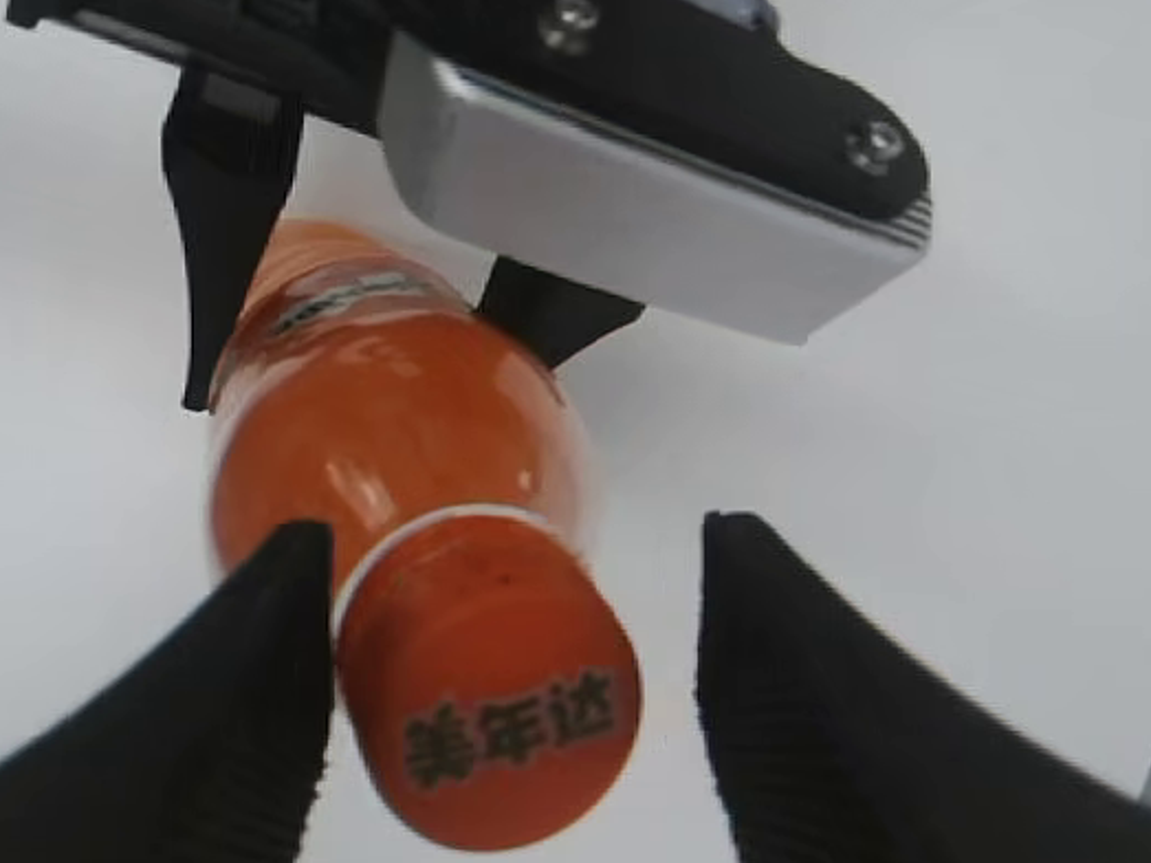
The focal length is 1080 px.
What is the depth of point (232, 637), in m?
0.092
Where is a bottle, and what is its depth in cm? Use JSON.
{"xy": [377, 412], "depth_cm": 14.7}
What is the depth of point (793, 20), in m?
0.340
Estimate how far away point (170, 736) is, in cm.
7.8
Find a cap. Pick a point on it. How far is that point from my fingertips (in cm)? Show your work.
Where the fingertips would meet: pixel (520, 604), depth: about 12.1 cm
Cap: pixel (489, 670), depth: about 10.4 cm
Ahead = object depth - fingertip depth = 10.4 - 12.1 = -1.7 cm
Right of the fingertips: about -0.3 cm
Down from the fingertips: about 0.3 cm
Distance = sqrt(ahead^2 + right^2 + down^2) = sqrt((-1.7)^2 + (-0.3)^2 + 0.3^2) = 1.8 cm
